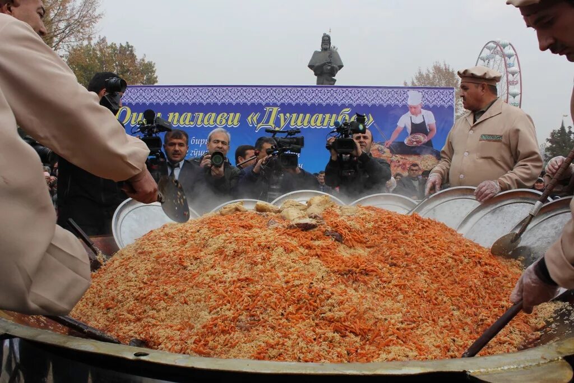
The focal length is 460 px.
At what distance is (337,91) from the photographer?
25.1 feet

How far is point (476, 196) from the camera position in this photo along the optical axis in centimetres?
249

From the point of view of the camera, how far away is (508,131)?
313cm

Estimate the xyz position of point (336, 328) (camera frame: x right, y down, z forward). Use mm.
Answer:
(155, 433, 1462)

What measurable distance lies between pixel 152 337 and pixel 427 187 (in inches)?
92.7

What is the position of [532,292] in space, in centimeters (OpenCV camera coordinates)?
(68, 28, 129)

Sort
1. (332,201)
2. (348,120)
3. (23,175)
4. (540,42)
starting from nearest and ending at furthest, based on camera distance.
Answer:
(23,175)
(540,42)
(332,201)
(348,120)

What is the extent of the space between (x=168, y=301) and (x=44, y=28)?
1.06m

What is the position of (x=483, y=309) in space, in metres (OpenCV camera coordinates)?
(0.71, 0.42, 1.66)

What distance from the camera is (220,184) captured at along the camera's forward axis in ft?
14.8

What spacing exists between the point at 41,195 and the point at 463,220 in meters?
2.12

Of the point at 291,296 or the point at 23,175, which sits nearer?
the point at 23,175

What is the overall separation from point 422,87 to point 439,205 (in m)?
5.31

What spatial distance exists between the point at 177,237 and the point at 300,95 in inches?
233

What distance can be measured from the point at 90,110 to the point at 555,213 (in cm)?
185

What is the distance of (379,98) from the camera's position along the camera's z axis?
759 centimetres

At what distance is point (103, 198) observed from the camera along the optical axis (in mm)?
3316

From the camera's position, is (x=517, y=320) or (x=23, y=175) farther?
(x=517, y=320)

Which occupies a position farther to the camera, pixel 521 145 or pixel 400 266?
pixel 521 145

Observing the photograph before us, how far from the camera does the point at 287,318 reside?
4.89 ft

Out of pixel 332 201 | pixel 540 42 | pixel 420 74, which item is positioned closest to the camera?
pixel 540 42

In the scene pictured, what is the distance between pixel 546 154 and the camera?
980cm

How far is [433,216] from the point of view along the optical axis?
2697 millimetres
